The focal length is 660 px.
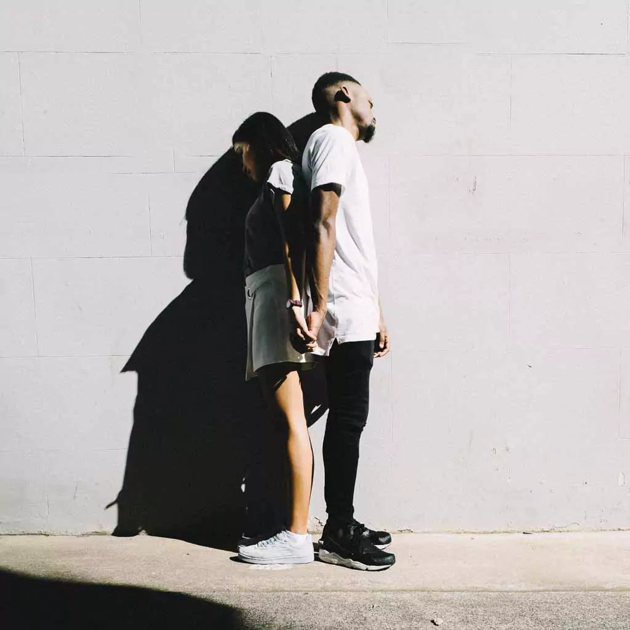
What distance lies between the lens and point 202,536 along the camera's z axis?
10.5 ft

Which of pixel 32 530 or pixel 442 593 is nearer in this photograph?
pixel 442 593

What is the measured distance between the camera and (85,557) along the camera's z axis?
2.95 metres

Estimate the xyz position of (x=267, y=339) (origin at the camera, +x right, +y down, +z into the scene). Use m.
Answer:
(-0.20, 0.10, 2.77)

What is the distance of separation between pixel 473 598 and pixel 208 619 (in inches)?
39.9

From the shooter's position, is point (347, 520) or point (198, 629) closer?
point (198, 629)

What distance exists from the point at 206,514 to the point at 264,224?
1.45 meters

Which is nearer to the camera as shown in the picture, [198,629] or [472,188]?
[198,629]

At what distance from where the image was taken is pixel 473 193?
10.2 ft

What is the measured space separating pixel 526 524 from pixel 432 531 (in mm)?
459

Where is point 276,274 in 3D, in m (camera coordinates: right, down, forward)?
(-0.16, -0.17, 2.78)

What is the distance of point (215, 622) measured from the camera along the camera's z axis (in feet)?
7.79

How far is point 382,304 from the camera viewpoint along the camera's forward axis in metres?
3.14

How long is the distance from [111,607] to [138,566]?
36 centimetres

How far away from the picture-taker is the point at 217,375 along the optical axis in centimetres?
318

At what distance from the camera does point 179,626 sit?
93.0 inches

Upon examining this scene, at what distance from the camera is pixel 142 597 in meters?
2.56

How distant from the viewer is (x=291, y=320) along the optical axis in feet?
8.63

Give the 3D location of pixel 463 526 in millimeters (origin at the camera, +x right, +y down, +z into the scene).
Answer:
(723, 1028, 3209)

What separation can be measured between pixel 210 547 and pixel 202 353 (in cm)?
91

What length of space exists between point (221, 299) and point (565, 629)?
1968mm
